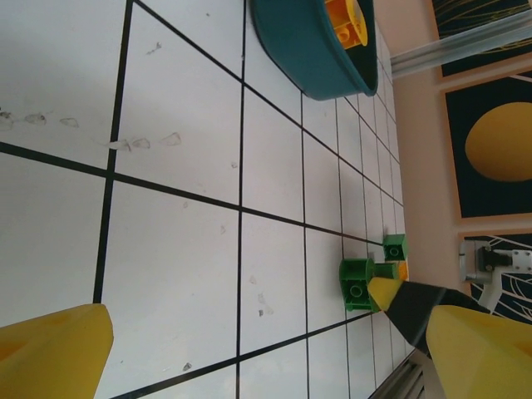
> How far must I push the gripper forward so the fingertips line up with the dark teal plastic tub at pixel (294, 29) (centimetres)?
22.3
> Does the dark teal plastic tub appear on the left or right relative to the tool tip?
right
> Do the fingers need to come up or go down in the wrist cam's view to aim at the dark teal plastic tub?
up
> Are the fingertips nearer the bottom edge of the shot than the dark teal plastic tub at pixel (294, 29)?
yes
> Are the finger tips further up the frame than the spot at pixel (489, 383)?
yes
